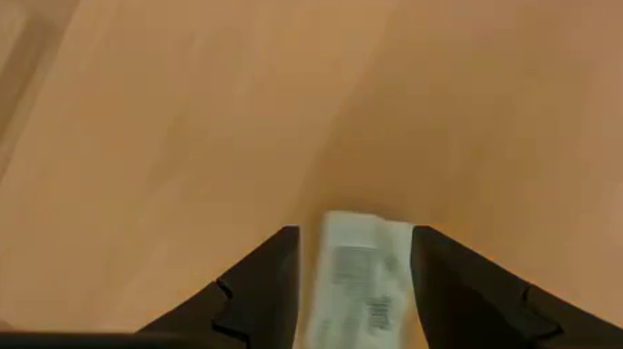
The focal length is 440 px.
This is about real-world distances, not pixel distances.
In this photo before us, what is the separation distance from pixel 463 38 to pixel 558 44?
34 millimetres

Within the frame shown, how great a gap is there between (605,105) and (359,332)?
119 mm

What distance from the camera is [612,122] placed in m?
0.158

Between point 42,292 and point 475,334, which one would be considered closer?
point 475,334

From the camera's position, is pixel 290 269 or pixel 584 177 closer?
pixel 290 269

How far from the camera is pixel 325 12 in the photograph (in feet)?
0.487

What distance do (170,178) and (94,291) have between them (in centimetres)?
5.2

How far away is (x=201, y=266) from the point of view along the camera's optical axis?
161mm

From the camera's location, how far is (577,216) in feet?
0.534

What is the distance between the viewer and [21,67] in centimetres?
14.7

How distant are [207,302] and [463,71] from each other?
12.3 cm

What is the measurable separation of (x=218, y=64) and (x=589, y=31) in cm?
12.9

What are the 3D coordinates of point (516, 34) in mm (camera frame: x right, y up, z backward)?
(70, 48, -152)

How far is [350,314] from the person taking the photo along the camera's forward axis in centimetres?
16.0

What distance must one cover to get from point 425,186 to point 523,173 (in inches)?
1.40

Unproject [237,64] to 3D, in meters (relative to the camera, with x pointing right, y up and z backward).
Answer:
(-0.025, 0.038, -0.150)

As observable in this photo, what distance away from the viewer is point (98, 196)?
155 mm

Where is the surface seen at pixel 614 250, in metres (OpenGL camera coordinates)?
(0.113, -0.028, -0.165)

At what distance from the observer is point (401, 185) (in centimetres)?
15.9

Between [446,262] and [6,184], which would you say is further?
[6,184]

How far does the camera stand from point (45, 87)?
5.83 inches
